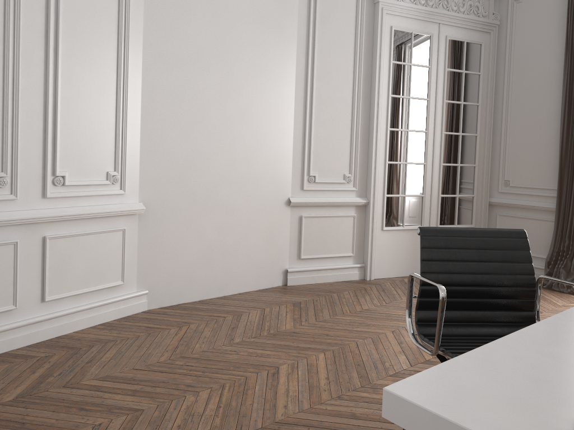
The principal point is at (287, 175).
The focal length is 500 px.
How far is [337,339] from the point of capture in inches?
129

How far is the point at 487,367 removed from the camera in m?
1.09

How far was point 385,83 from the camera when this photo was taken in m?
4.90

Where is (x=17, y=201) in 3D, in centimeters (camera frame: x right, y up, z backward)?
(-158, -16, -291)

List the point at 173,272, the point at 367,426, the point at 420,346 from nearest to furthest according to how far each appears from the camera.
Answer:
1. the point at 420,346
2. the point at 367,426
3. the point at 173,272

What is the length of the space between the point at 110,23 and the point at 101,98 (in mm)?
517

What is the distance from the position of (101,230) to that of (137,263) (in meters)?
0.43

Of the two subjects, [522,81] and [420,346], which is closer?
[420,346]

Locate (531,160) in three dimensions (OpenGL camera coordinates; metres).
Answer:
(2.59, 0.15, -5.25)

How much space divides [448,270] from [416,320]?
24 cm

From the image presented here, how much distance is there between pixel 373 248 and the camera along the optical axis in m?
4.90

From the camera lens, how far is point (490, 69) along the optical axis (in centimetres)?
543

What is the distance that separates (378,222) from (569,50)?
2.52 m

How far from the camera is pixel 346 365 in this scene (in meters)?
2.86

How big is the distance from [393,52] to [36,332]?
388cm

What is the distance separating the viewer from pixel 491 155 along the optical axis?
5581 mm

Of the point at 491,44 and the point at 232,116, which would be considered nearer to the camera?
the point at 232,116

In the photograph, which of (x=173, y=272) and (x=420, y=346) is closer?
(x=420, y=346)

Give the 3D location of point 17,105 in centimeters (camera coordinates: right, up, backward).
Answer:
(-156, 40, -287)

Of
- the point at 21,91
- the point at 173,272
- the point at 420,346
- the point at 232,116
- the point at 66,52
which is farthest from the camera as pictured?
the point at 232,116

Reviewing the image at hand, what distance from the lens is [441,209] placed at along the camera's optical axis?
17.3 feet

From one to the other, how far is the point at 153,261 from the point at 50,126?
1.26 metres

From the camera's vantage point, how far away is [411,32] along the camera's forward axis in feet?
16.4
